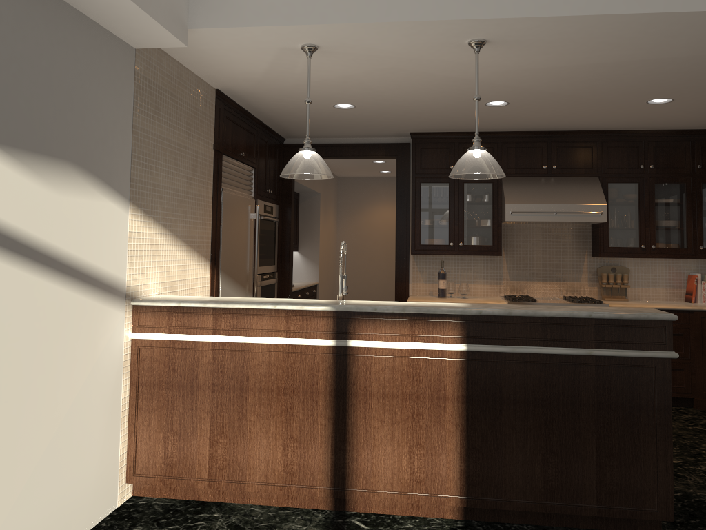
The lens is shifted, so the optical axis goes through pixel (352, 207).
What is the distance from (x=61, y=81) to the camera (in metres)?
2.73

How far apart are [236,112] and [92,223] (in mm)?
2334

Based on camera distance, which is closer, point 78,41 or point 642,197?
point 78,41

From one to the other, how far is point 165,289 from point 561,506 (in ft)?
8.31

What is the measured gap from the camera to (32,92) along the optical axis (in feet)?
8.33

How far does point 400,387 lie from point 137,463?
151 centimetres

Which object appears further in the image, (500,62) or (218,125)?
(218,125)

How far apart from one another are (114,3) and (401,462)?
2.64 m

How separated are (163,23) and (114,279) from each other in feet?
4.42

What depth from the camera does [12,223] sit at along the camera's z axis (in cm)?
242

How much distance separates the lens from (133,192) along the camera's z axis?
3.39m

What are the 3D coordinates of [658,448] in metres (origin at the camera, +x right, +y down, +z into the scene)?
(1.50, 1.18, 2.98)

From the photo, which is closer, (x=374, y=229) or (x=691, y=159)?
(x=691, y=159)

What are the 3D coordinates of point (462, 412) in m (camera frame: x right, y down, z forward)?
(0.56, 1.05, 3.12)

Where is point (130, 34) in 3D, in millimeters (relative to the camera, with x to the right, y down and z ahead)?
(-1163, -902, 3184)

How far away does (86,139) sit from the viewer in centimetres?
293

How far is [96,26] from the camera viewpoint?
9.90 feet

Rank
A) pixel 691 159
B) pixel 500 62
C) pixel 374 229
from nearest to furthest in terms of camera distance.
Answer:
1. pixel 500 62
2. pixel 691 159
3. pixel 374 229

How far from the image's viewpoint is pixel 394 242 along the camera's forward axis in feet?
33.0

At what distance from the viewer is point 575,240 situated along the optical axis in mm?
6277

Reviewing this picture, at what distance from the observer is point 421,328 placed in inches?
125

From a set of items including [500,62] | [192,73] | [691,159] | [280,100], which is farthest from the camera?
[691,159]

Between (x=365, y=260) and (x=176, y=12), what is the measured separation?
23.7 ft
